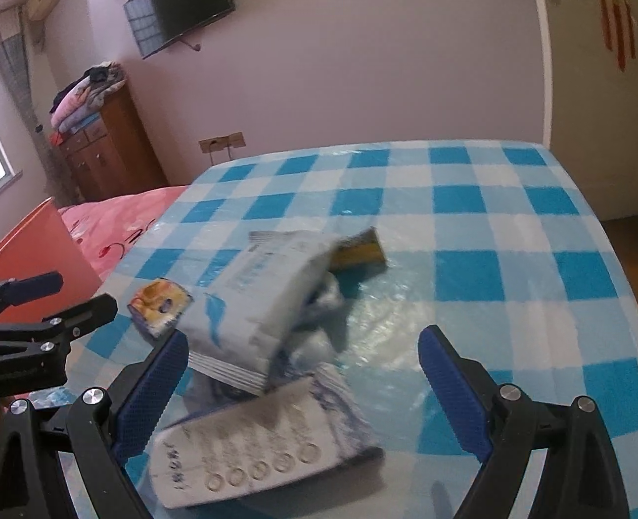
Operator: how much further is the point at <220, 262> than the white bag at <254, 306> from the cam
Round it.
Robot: 13 cm
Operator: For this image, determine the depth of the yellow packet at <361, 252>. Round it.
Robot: 25 cm
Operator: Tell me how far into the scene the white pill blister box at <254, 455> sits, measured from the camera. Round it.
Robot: 14 cm
